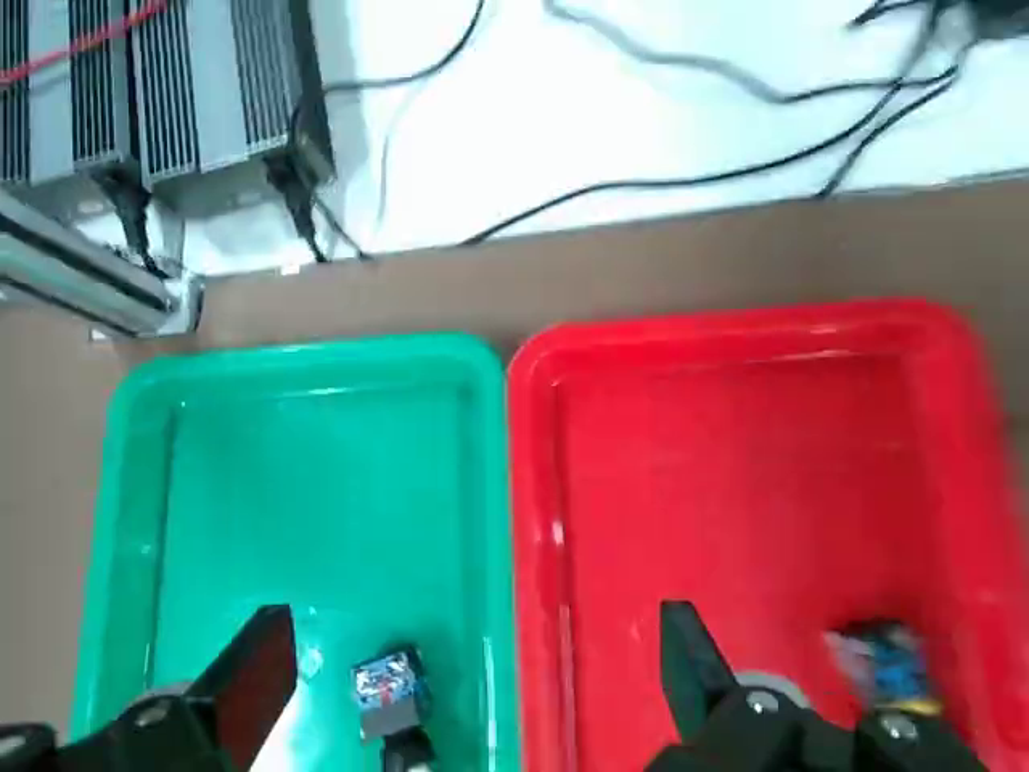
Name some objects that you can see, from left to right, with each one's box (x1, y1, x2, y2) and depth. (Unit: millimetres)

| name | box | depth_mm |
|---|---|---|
| gray metal power supply | [0, 0, 148, 241] | 429 |
| green plastic tray | [72, 335, 519, 772] | 396 |
| gray metal power supply | [133, 0, 334, 190] | 423 |
| red plastic tray | [510, 301, 1029, 772] | 362 |
| small toy figure | [826, 621, 942, 716] | 304 |

